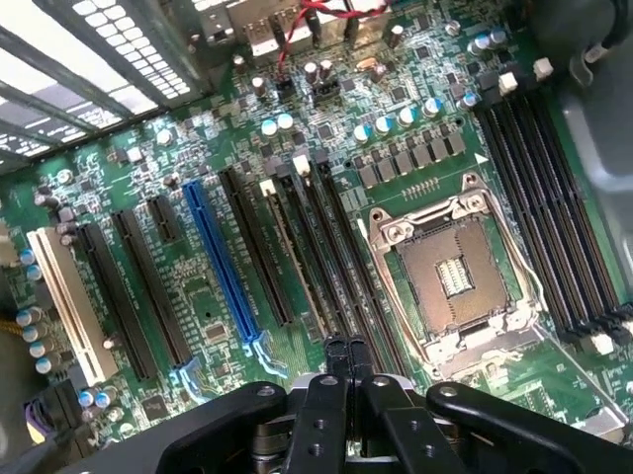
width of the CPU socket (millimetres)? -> 77 mm.
